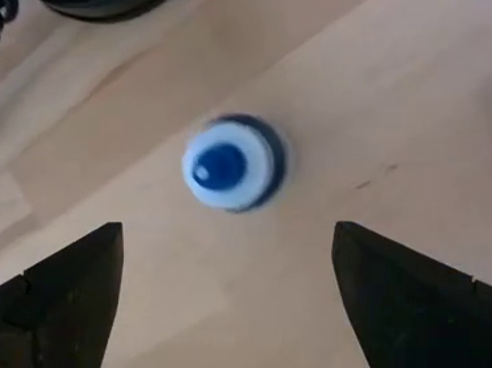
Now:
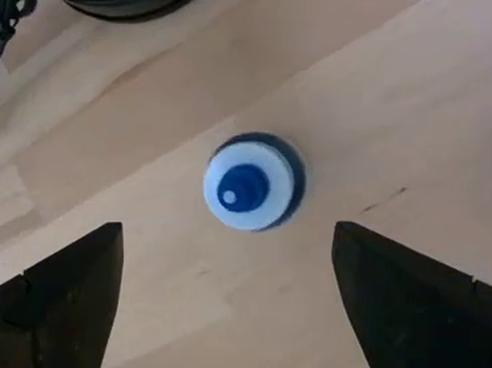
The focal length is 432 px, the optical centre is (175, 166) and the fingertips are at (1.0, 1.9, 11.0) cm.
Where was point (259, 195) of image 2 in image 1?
[235, 172]
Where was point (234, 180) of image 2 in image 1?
[209, 158]
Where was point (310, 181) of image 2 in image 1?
[294, 161]
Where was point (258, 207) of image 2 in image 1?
[236, 185]
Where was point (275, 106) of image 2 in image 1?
[259, 92]
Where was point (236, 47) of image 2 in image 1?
[216, 38]
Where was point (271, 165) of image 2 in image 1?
[248, 143]
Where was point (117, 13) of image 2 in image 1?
[99, 14]
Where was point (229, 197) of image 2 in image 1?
[203, 174]
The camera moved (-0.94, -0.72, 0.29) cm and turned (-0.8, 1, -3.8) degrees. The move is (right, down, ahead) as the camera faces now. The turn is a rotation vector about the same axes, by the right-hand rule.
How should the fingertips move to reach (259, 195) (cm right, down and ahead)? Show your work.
Match in image 1: (235, 172)
Lens distortion: small
With the camera's turn undone = (235, 172) rotated by (0.8, -1, 3.8) degrees = (227, 170)
Parallax in x = 227 − 259 = -32 px
Pixels from centre = 227 − 175 = 52 px
Depth = (focal length × move right − pixels from centre × move ahead) ÷ parallax = (432 × (-0.94) − 52 × 0.29) ÷ (-32) = (-406.08 − 15.08) ÷ (-32) = -421.16 ÷ (-32) = 13.2 cm
Right of the camera = (x − centre x) × depth ÷ focal length = (259 − 175) × 13.2 ÷ 432 = 2.6 cm
Down from the camera = (y − centre y) × depth ÷ focal length = (195 − 166) × 13.2 ÷ 432 = 0.9 cm
From the fingertips = (right, down, depth) − fingertips = (2.6, 0.9, 13.2) − (1.0, 1.9, 11.0) = (1.6, -1.0, 2.2) cm
Between the fingers? no
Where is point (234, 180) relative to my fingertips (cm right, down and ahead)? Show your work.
Match in image 1: (209, 158)
Lens distortion: small
With the camera's turn undone = (209, 158) rotated by (0.8, -1, 3.8) degrees = (202, 154)
Parallax in x = 202 − 234 = -32 px
Pixels from centre = 202 − 175 = 27 px
Depth = (focal length × move right − pixels from centre × move ahead) ÷ parallax = (432 × (-0.94) − 27 × 0.29) ÷ (-32) = (-406.08 − 7.83) ÷ (-32) = -413.91 ÷ (-32) = 12.9 cm
Right of the camera = (x − centre x) × depth ÷ focal length = (234 − 175) × 12.9 ÷ 432 = 1.8 cm
Down from the camera = (y − centre y) × depth ÷ focal length = (180 − 166) × 12.9 ÷ 432 = 0.4 cm
From the fingertips = (right, down, depth) − fingertips = (1.8, 0.4, 12.9) − (1.0, 1.9, 11.0) = (0.8, -1.5, 1.9) cm
Between the fingers? no
